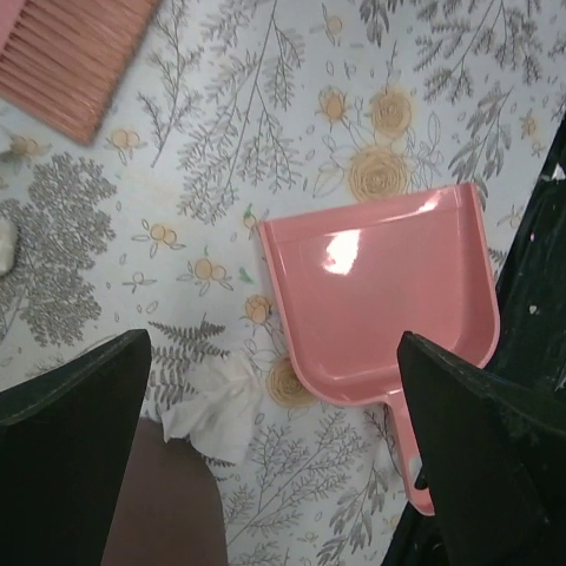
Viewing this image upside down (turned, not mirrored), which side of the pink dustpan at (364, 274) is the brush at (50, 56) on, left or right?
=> right
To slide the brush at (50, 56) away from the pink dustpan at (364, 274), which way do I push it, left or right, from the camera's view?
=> left
